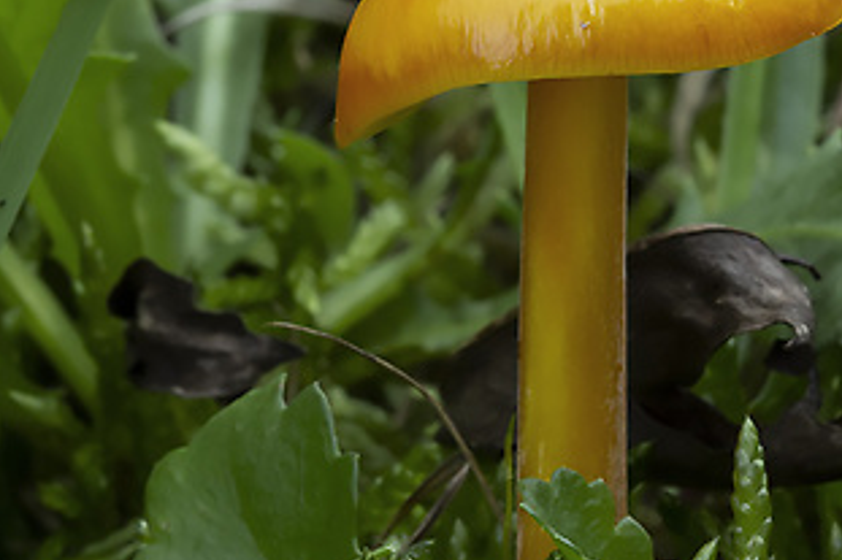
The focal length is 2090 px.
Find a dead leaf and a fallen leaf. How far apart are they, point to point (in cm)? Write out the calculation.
Dead leaf: at (188, 339), depth ≈ 18.2 cm
Fallen leaf: at (661, 342), depth ≈ 16.5 cm
Offset in the image plane ≈ 3.9 cm
Depth offset = 18.2 − 16.5 = 1.7 cm
Total distance = √(offset in the image plane² + depth offset²) = √(3.9² + 1.7²) = 4.3 cm
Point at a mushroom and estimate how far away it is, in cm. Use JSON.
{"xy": [575, 60], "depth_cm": 13.0}
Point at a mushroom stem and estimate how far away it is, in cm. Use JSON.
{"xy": [572, 309], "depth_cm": 14.8}
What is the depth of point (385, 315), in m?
0.215
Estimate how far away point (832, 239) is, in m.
0.172
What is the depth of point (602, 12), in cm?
13.0
